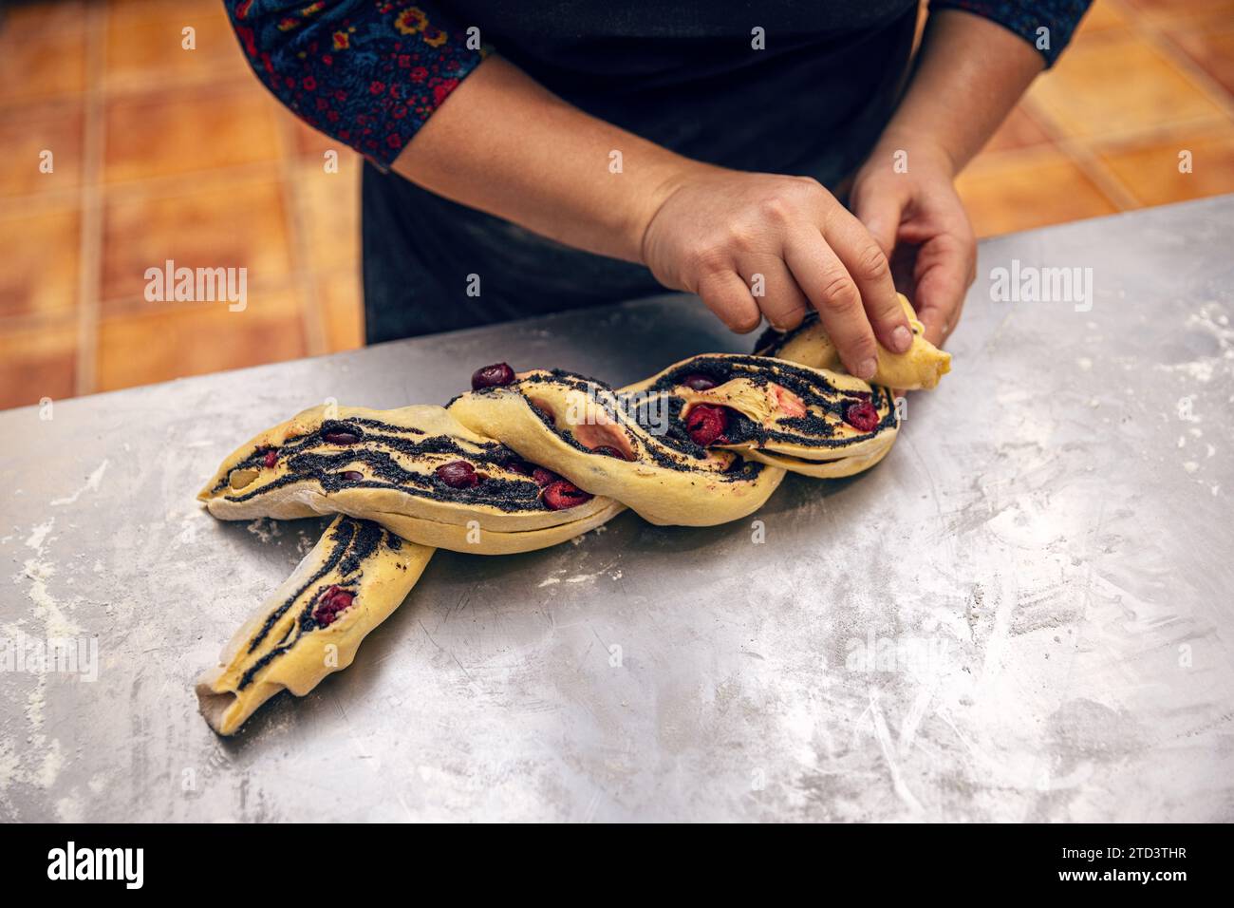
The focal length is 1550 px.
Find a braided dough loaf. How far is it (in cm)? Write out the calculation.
Location: (531, 483)
Endpoints: (197, 687), (944, 353)
Size in the image = sqrt((944 - 197)^2 + (687 - 353)^2) = 818 px
Physical size ≈ 40.0 cm
Depth = focal length * physical size / size in the image = 1550 * 40.0 / 818 = 75.8 cm
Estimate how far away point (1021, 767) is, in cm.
69.9
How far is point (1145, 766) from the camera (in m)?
0.698
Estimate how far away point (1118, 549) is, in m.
0.775
